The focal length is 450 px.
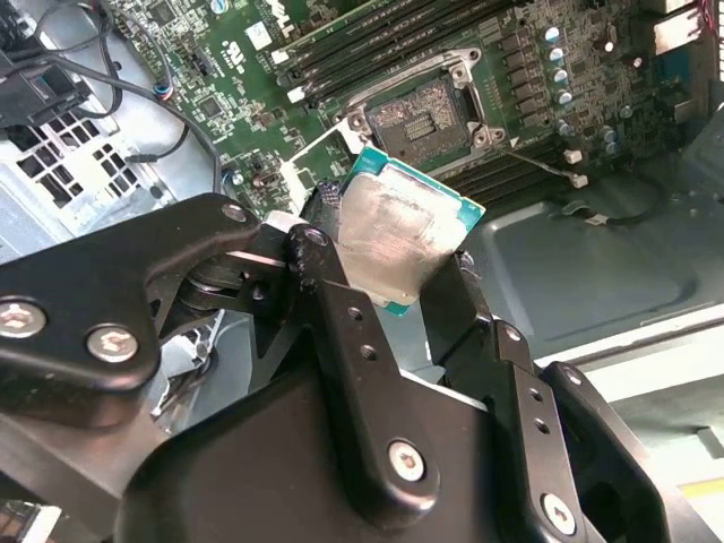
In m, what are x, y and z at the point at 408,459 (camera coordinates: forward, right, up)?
(0.063, 0.007, -0.027)

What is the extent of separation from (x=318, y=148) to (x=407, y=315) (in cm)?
13.1

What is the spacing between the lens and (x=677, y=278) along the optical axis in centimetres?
23.4

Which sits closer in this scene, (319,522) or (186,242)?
(319,522)

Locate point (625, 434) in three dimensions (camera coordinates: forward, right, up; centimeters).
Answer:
(9.8, 5.8, -3.6)

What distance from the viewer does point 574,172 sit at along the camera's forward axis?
308mm

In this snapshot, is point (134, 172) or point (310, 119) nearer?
point (310, 119)

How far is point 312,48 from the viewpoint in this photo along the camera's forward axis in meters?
0.273

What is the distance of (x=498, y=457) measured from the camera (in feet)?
0.262

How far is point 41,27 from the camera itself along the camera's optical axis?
259 millimetres

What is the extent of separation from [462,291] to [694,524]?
74 mm

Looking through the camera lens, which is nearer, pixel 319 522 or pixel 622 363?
pixel 319 522

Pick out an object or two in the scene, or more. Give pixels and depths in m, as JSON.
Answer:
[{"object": "cpu", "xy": [397, 233], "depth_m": 0.145}]

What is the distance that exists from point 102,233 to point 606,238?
28.9cm

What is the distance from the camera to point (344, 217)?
0.142m

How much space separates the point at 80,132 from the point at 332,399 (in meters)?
0.312

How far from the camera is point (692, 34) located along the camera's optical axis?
0.242 meters

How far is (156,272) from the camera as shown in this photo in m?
0.078
